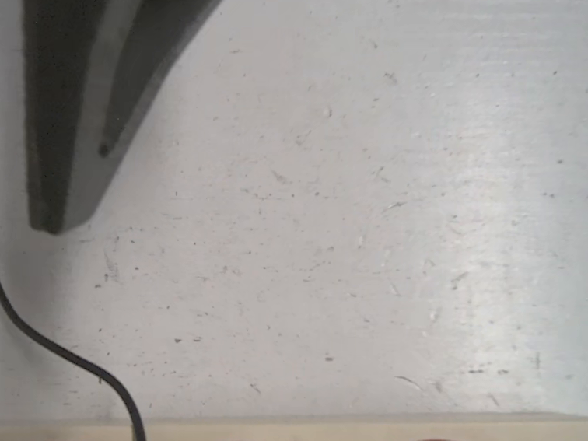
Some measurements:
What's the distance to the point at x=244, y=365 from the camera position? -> 144 millimeters
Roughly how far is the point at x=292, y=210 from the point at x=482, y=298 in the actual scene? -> 56 millimeters
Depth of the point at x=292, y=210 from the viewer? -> 157 millimeters
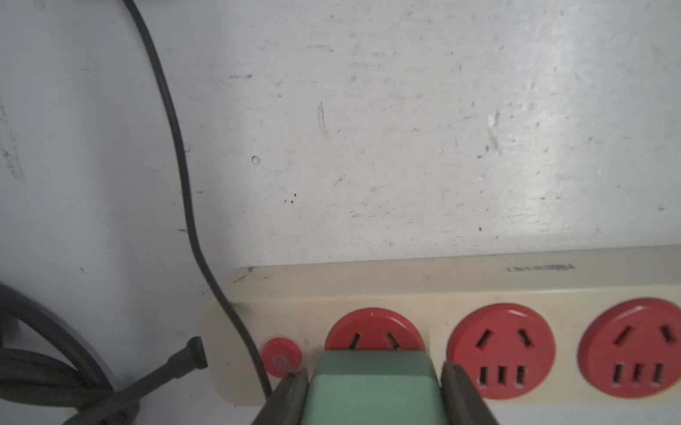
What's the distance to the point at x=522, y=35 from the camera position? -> 103 millimeters
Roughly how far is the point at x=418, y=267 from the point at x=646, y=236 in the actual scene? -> 92 millimeters
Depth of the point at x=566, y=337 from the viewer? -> 104 millimeters
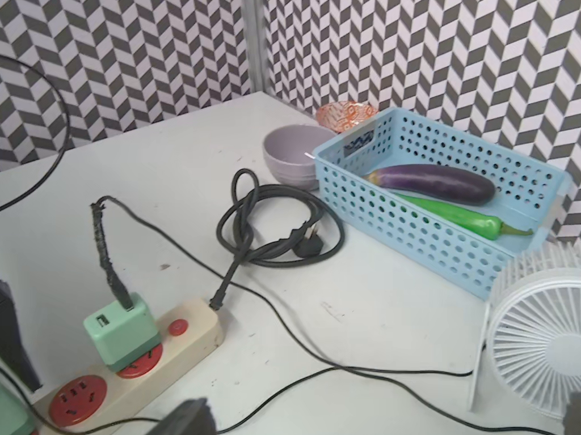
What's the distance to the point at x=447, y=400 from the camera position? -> 334 millimeters
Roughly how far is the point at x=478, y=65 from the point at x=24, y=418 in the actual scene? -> 573 millimeters
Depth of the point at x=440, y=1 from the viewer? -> 487 millimeters
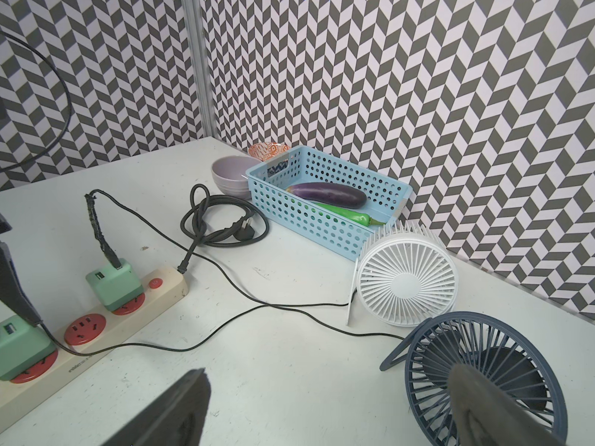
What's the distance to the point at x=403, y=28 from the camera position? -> 427 millimeters
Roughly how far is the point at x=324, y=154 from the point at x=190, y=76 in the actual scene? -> 484 millimeters
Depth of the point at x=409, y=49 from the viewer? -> 432 millimeters
